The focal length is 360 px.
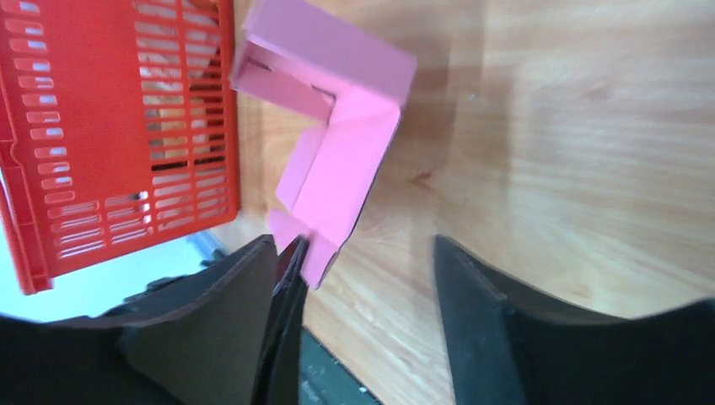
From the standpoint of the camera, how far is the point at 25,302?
2.142ft

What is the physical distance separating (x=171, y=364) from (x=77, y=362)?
0.77 inches

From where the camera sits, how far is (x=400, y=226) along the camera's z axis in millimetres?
262

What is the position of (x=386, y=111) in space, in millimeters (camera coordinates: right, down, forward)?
(18, -48, 194)

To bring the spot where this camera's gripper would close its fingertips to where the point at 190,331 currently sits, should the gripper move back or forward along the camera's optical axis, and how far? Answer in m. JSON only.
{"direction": "back", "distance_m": 0.077}

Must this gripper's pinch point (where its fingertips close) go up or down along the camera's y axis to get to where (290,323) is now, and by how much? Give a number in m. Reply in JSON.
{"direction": "down", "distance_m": 0.045}

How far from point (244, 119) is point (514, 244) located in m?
0.376

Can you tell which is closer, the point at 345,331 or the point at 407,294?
the point at 407,294

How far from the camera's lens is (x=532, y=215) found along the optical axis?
18.3cm

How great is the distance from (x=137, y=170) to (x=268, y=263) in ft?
1.155

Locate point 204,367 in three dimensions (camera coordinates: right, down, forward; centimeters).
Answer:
(-3.3, 3.7, 7.9)

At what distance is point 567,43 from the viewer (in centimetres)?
15.9

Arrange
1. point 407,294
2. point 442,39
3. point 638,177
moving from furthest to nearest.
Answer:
point 407,294 > point 442,39 > point 638,177

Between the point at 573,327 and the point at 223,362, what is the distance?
0.257ft

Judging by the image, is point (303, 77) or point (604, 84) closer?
point (604, 84)

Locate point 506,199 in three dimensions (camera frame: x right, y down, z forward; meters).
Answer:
(0.082, 0.000, 0.193)

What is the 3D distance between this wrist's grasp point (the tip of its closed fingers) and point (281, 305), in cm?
5.9

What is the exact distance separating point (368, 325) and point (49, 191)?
0.339 meters

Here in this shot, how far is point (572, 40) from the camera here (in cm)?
15.7

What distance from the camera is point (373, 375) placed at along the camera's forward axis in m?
0.316

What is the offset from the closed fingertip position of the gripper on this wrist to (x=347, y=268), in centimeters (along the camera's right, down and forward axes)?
(0.1, 4.3, 17.5)

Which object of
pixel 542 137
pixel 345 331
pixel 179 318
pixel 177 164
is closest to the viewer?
pixel 179 318

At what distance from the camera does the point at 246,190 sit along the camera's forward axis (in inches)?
19.42

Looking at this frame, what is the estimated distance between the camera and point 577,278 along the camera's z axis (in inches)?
6.69

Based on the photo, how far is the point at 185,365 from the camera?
0.070 metres

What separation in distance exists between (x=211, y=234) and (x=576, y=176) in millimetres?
623
